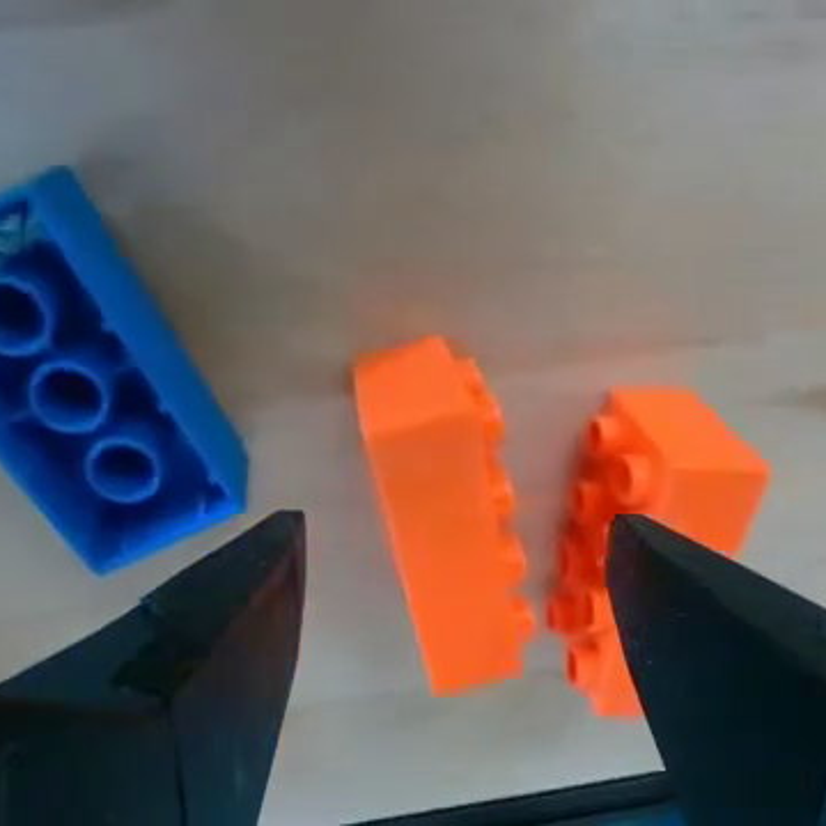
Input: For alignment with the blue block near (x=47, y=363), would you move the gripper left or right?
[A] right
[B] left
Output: B
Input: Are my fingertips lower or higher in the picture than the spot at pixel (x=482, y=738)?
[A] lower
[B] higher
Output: B
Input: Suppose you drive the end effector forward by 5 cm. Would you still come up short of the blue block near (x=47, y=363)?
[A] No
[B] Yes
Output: A
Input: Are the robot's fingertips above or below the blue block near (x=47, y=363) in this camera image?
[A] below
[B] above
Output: A
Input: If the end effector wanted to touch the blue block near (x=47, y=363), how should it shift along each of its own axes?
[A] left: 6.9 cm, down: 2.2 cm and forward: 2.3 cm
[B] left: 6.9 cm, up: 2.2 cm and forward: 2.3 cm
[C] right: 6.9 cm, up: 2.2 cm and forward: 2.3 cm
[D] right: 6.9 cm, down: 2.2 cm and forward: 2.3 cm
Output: B
